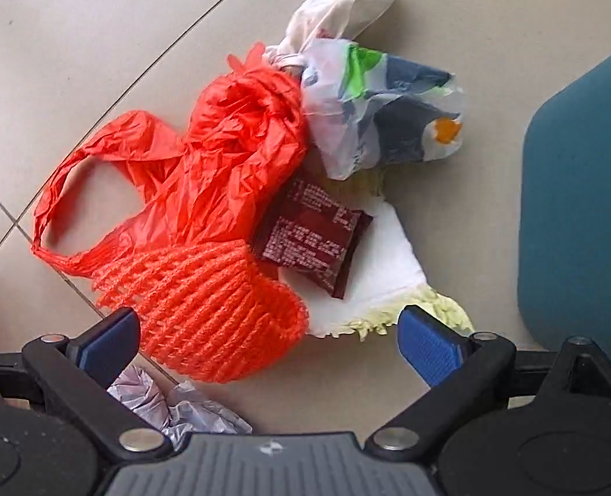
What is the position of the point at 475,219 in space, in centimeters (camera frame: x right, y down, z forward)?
(12.4, -1.9, 30.0)

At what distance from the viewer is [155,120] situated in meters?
0.26

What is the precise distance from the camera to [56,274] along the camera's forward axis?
0.853 ft

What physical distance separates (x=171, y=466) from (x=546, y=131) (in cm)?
31.2

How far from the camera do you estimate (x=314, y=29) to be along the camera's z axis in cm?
25.1

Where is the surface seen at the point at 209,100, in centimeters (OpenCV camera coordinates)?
(-5.3, -8.2, 22.8)

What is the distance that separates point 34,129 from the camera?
0.26 m

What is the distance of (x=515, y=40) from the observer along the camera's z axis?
1.033ft

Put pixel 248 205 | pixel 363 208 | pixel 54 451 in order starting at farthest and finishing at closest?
pixel 363 208 > pixel 248 205 > pixel 54 451

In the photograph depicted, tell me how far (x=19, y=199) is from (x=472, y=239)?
0.33m

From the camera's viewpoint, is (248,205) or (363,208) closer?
(248,205)

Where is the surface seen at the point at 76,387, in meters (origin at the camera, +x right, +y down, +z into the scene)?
(-0.046, 0.029, 0.076)

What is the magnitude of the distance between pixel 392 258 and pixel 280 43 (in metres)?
0.16

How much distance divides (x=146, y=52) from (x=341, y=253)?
199 millimetres

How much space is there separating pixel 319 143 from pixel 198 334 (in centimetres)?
11.6

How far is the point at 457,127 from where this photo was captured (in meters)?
0.25

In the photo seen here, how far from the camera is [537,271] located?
0.27 metres

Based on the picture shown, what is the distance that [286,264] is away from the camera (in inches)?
9.33

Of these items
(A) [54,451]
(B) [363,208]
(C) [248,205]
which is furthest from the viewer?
(B) [363,208]

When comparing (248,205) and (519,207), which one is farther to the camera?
(519,207)

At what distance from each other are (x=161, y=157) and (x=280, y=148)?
3.37 inches

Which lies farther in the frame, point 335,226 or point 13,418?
point 335,226

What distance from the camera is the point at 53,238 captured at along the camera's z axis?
10.15 inches
